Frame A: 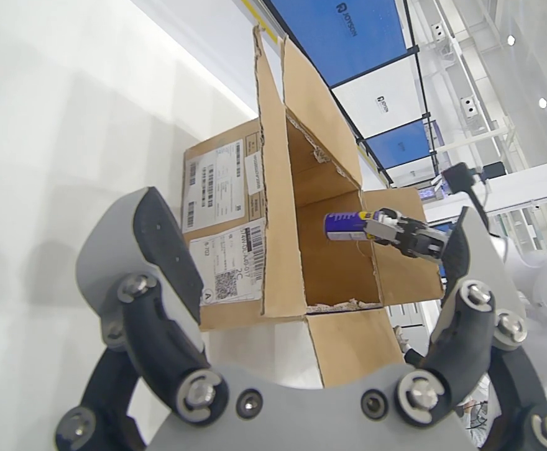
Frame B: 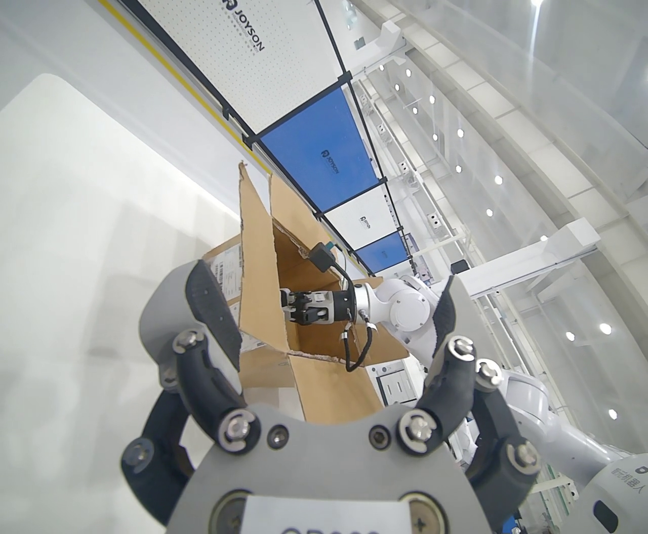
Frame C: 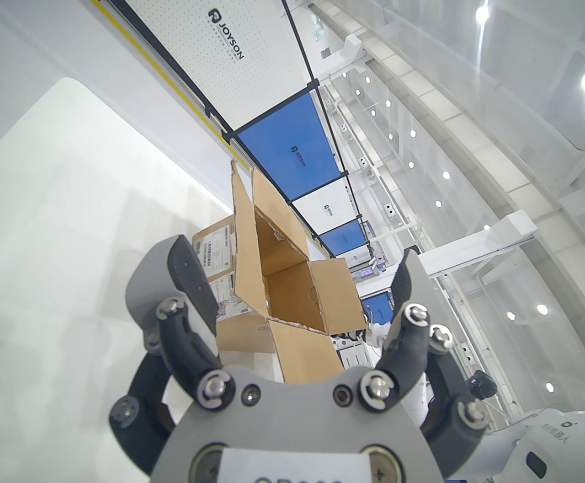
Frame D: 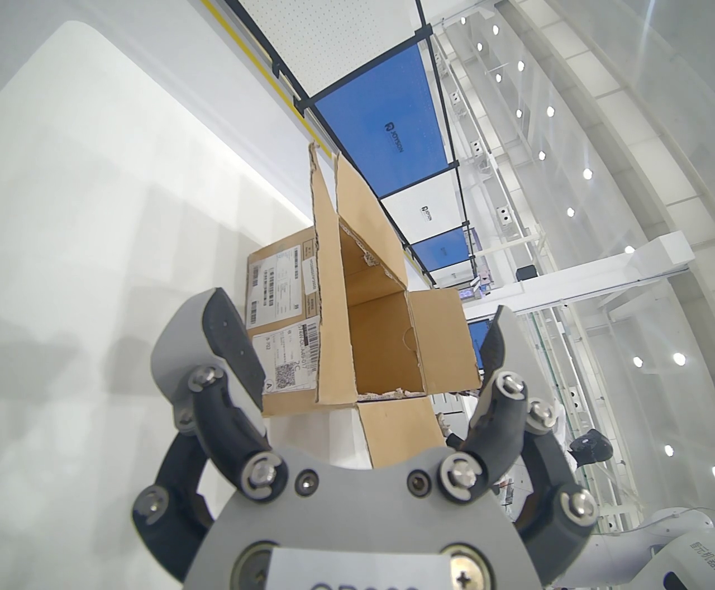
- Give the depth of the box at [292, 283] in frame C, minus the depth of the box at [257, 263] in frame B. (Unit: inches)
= 14.5
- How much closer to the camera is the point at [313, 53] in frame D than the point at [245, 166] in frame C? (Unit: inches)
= 35.3
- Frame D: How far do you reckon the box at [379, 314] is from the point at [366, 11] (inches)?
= 85.3
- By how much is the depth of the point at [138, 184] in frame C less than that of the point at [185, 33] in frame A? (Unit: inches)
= 43.2
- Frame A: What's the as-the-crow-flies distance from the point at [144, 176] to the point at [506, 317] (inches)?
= 14.5
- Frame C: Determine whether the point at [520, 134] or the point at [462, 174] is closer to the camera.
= point at [520, 134]
